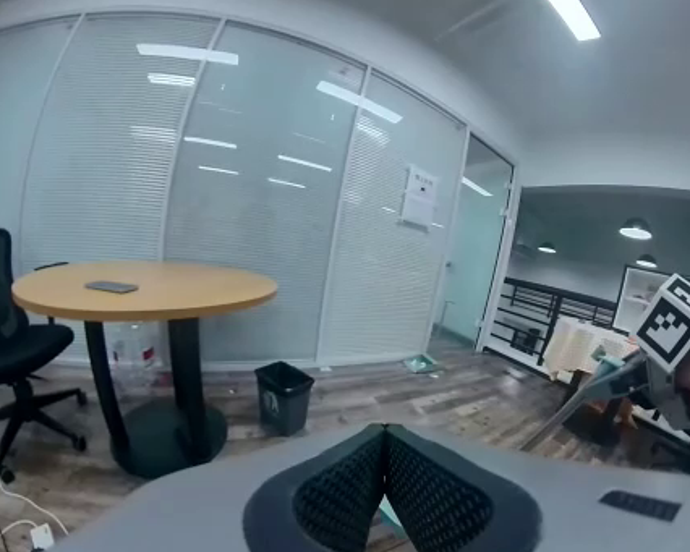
measured depth of the spot at (562,219) (metres)	3.76
the spot at (344,347) distance from lens (metres)	1.89
nearer of the spot at (373,102) and the spot at (553,152)	spot at (373,102)
